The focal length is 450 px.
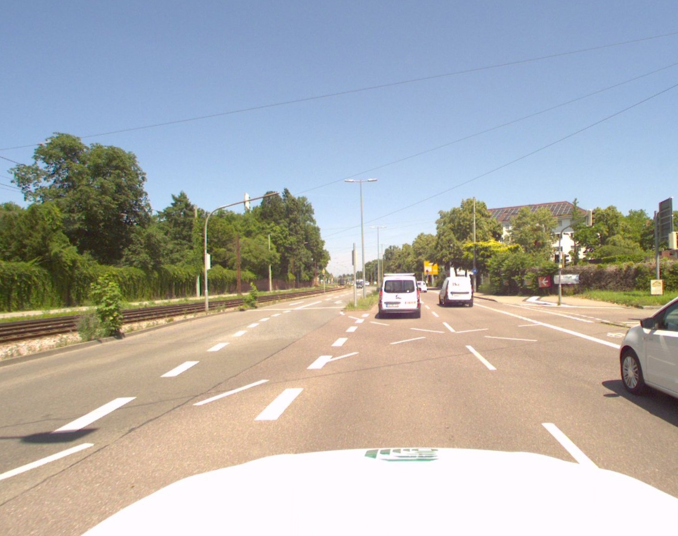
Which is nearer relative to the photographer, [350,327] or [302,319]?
[350,327]

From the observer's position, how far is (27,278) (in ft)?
97.9

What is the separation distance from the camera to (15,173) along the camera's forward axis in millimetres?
39966

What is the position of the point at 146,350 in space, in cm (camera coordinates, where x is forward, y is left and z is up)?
(1171, 459, -200)

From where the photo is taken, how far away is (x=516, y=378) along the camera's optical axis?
649 centimetres

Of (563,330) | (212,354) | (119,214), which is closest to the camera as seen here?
(212,354)

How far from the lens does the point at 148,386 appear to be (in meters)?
7.31

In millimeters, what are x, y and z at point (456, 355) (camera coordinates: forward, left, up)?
(8870, -2416, -1750)

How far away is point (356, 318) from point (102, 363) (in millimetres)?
10604

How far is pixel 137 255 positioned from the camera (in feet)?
140

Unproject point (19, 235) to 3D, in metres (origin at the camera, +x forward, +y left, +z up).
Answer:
(30.14, 19.02, 1.90)

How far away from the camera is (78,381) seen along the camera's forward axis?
25.7ft

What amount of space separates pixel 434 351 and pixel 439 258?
68842mm

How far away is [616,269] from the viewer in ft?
97.2

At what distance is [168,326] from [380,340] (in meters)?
10.0

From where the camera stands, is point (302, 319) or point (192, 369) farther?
point (302, 319)

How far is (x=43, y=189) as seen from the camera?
40.8 m

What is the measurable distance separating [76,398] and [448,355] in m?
6.20

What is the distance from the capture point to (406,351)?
31.3 feet

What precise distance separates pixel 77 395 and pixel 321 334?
714 centimetres

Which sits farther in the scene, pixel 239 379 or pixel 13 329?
pixel 13 329

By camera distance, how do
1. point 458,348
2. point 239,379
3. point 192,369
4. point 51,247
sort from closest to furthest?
point 239,379
point 192,369
point 458,348
point 51,247

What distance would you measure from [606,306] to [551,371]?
20940 mm
